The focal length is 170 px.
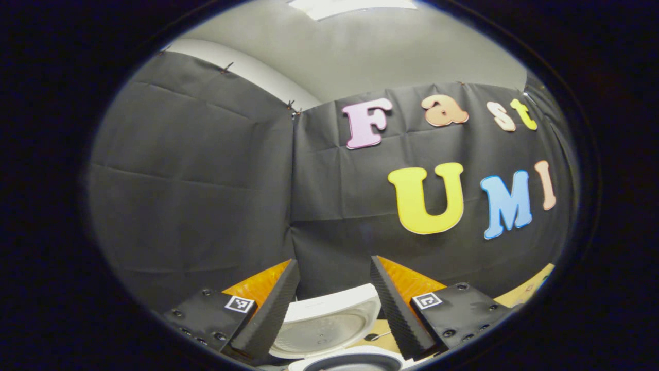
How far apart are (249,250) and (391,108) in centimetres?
107.1

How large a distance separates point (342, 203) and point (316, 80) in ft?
7.920

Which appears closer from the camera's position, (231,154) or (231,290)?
(231,290)

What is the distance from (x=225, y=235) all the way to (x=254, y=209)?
19.8cm

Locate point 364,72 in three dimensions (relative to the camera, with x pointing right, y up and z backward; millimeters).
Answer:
(499, 1956, -1859)

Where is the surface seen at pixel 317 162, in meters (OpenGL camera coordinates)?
(-0.070, 0.153, -0.870)

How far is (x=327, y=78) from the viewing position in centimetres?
202.6

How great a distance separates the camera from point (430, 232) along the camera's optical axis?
1.825 ft

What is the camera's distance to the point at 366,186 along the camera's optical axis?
0.719 metres

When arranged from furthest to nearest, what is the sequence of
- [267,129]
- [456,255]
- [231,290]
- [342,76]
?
[342,76] → [267,129] → [456,255] → [231,290]

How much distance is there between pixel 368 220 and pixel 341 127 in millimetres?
586

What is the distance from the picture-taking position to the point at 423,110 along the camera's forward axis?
684mm

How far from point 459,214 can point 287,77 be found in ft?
9.006

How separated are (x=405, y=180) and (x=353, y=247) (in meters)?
0.398

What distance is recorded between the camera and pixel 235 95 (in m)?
0.652

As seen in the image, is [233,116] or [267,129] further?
[267,129]

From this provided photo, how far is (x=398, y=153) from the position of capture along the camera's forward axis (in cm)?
69.7

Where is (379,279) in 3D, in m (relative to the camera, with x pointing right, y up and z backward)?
(0.038, -0.082, -0.107)

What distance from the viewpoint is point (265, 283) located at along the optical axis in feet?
0.310

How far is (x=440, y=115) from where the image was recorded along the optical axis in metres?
0.633

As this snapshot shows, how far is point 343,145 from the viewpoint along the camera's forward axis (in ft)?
2.729

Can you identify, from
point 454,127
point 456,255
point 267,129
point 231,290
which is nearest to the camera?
point 231,290
